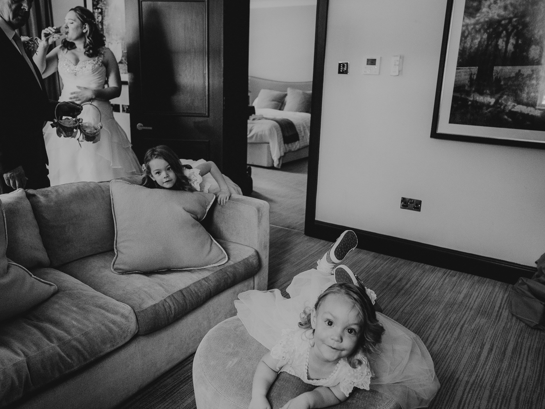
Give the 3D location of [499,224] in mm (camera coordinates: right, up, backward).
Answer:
(1494, -135, -2931)

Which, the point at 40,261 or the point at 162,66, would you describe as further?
the point at 162,66

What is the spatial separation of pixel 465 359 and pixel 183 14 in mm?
3182

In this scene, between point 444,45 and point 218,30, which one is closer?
point 444,45

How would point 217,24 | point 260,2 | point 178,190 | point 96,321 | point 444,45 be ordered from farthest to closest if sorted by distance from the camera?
point 260,2 → point 217,24 → point 444,45 → point 178,190 → point 96,321

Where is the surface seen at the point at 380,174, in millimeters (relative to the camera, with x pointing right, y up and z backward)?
(803, 225, -3284)

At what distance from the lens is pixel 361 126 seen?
3.28 meters

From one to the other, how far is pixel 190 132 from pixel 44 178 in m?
1.74

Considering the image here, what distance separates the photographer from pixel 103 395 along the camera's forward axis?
1.58 meters

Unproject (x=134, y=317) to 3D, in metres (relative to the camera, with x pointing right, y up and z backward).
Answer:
(-0.53, -0.43, -1.65)

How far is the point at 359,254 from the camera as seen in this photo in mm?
3363

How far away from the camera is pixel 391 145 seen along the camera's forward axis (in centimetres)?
320

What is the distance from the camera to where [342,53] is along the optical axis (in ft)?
10.7

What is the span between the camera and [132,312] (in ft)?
5.40

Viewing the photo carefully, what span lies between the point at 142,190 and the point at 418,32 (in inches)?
83.2

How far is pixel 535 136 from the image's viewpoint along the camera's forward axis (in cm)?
271

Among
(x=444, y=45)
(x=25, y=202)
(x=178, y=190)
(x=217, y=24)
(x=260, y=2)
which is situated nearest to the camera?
(x=25, y=202)

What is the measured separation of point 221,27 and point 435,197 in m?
2.13

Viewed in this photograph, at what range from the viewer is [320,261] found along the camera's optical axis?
1877 millimetres

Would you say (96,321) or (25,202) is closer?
(96,321)

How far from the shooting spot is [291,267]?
307 cm

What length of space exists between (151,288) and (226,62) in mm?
2414

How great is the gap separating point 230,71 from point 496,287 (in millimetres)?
2667
